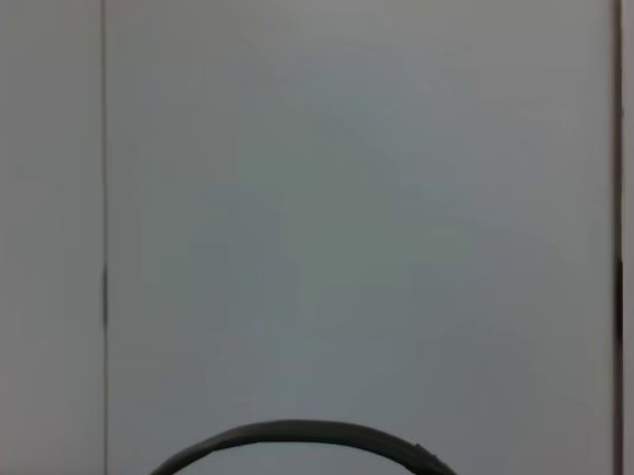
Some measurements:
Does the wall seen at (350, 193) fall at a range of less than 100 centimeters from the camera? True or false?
True
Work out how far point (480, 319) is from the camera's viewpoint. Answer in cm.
42 centimeters
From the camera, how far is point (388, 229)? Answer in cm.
46 centimeters
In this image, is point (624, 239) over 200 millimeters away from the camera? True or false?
True
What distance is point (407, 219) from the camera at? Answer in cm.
45 centimeters
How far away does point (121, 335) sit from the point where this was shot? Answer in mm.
582 millimeters
